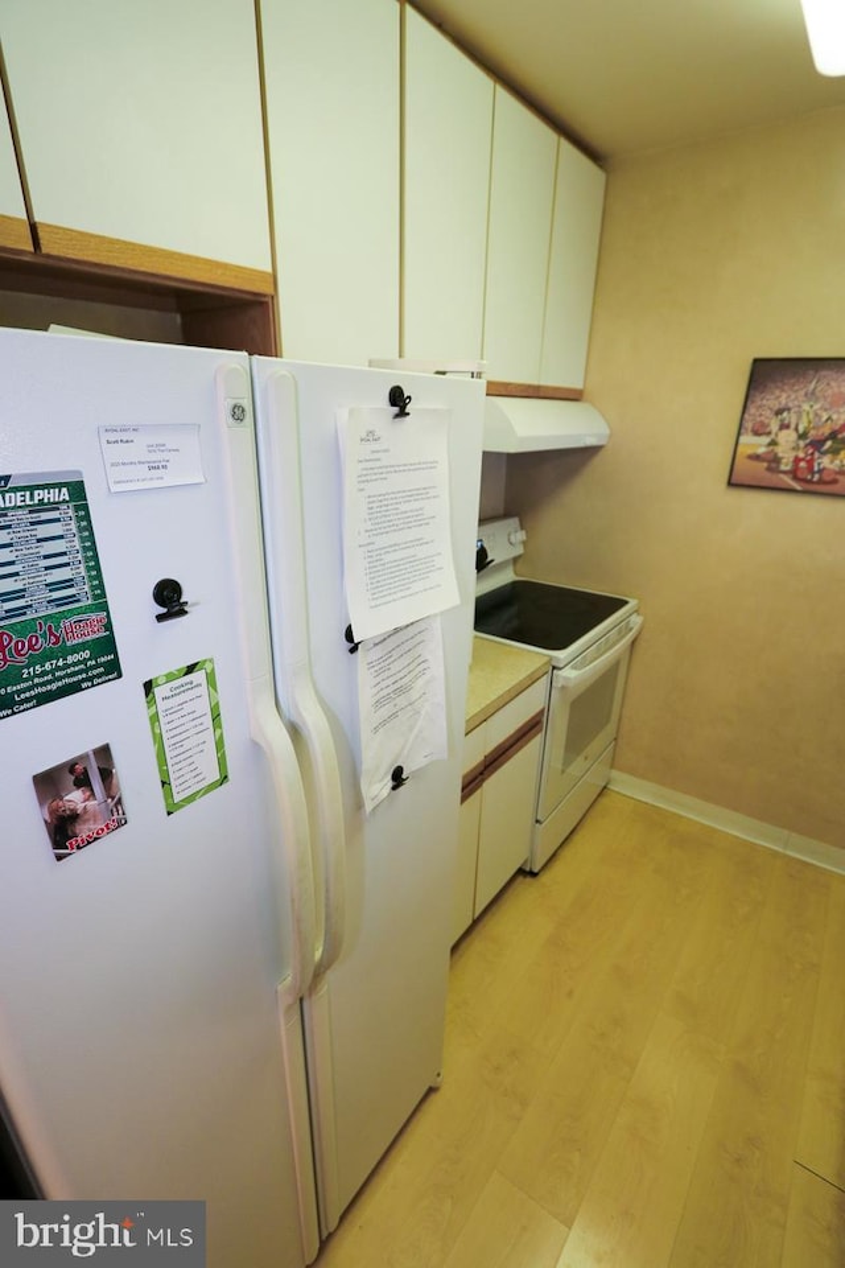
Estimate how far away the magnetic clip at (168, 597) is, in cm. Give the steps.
Endpoints: (166, 578), (166, 621)
True size ≈ 4.7 cm
Apparent size = 621 - 578 = 43 px
Focal length ≈ 590 px
Distance = focal length · true size / apparent size = 590 · 4.7 / 43 = 64.5 cm
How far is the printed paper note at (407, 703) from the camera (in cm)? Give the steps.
Endpoints: (436, 617), (367, 814)
True size ≈ 35.8 cm
Apparent size = √((436 - 367)² + (814 - 617)²) = 209 px
Distance = focal length · true size / apparent size = 590 · 35.8 / 209 = 101.1 cm
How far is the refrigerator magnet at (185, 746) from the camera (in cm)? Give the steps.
Endpoints: (175, 669), (199, 800)
True size ≈ 15.4 cm
Apparent size = √((199 - 175)² + (800 - 669)²) = 133 px
Distance = focal length · true size / apparent size = 590 · 15.4 / 133 = 68.3 cm
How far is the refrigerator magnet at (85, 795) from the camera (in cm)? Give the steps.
Endpoints: (68, 759), (95, 842)
True size ≈ 8.9 cm
Apparent size = √((95 - 68)² + (842 - 759)²) = 87 px
Distance = focal length · true size / apparent size = 590 · 8.9 / 87 = 60.4 cm
